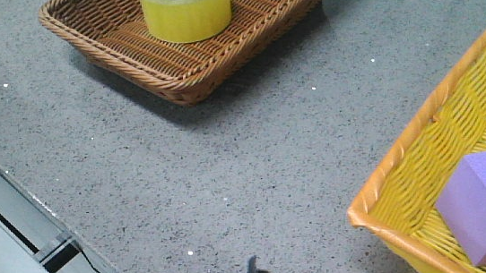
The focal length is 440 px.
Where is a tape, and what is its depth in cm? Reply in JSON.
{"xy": [182, 12], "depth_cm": 50.8}
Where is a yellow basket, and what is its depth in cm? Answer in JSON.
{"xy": [471, 115], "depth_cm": 41.3}
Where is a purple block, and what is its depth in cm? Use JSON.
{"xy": [481, 202], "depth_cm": 30.6}
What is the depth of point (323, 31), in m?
0.561
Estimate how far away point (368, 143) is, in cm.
43.8
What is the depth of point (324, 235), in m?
0.376
